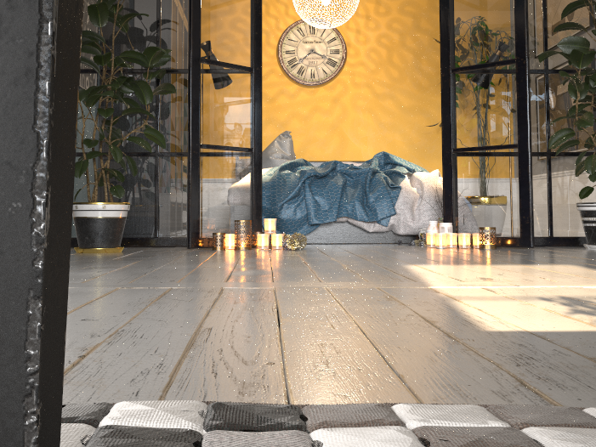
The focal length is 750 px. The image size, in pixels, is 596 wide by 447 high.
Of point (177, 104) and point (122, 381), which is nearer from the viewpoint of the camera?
point (122, 381)

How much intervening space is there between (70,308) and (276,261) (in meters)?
1.90

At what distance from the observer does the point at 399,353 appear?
1244mm

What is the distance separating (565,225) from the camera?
5.26 metres

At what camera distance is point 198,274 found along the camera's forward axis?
285 centimetres

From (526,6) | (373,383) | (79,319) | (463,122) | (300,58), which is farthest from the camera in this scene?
(300,58)

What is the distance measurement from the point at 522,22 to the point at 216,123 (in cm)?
208

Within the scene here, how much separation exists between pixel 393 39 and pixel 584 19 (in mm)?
2838

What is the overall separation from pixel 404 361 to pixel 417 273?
1.77 metres

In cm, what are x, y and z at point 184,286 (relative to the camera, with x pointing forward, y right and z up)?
(234, -35, -19)

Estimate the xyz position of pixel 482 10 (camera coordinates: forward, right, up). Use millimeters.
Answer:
(5001, 1242, 1432)

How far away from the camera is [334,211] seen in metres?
5.53

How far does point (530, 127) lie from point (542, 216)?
0.75 metres

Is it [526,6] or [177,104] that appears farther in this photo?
[177,104]

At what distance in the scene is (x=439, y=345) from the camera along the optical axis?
1320 mm

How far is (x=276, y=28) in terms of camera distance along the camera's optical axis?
780cm

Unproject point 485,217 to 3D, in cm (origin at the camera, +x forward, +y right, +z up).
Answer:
(503, 123, 5)

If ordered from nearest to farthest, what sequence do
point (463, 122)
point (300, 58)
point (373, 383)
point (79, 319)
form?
point (373, 383) < point (79, 319) < point (463, 122) < point (300, 58)

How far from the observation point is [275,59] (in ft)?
25.6

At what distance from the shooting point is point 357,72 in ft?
25.7

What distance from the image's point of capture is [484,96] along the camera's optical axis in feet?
16.4

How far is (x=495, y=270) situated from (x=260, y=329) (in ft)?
5.78

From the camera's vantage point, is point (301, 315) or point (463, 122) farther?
point (463, 122)
